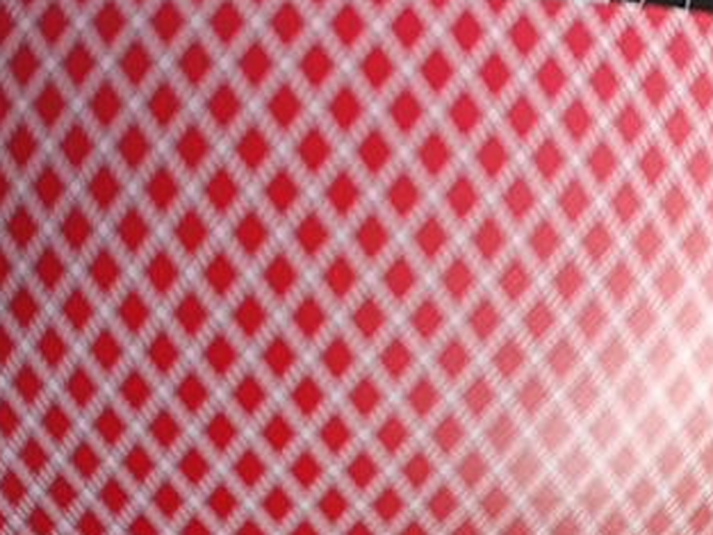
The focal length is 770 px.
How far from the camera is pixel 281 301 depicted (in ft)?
0.160

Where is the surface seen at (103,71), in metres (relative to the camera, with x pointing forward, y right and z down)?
(0.046, -0.016, -0.012)

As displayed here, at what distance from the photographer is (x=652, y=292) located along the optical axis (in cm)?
5.1

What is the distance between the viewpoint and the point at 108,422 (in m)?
0.050

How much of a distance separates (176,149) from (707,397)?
0.137ft

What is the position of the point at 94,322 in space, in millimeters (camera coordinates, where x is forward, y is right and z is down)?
(48, -17, 4)

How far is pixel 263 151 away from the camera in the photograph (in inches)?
1.86

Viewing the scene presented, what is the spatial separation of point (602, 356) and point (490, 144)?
1.7 centimetres

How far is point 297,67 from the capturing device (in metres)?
0.047

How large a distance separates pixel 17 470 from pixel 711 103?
0.056 m

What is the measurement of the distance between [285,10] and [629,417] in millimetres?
37

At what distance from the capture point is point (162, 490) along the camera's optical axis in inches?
2.00

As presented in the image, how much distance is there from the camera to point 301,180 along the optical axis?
0.048 m

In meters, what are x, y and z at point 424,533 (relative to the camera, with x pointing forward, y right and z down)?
(0.052, 0.005, 0.019)

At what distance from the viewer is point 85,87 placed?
4.6cm

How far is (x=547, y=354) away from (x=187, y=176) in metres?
0.026

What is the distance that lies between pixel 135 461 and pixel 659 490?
1.51 inches

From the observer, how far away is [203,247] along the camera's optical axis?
4.8 cm
